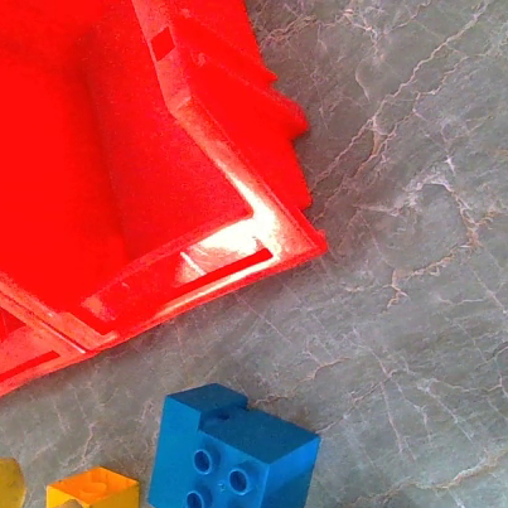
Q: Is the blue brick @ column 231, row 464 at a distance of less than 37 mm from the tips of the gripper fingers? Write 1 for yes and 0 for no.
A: 0
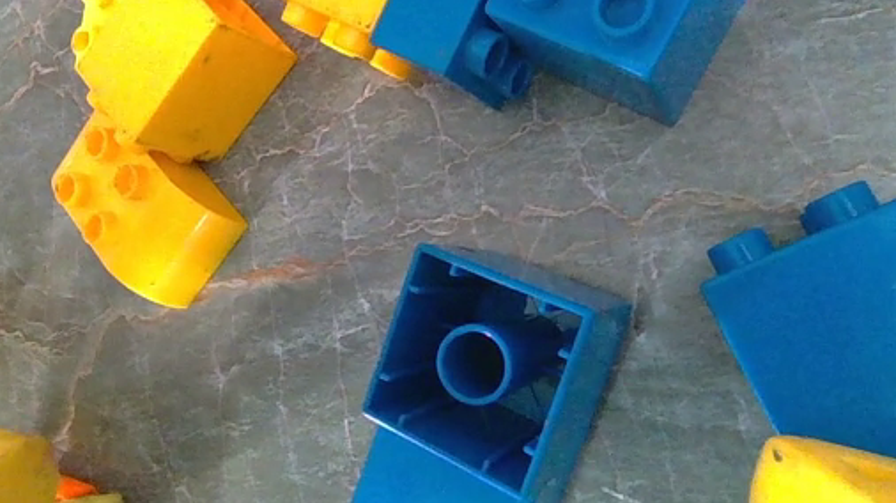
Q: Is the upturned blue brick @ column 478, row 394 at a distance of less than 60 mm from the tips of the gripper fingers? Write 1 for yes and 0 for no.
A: 1
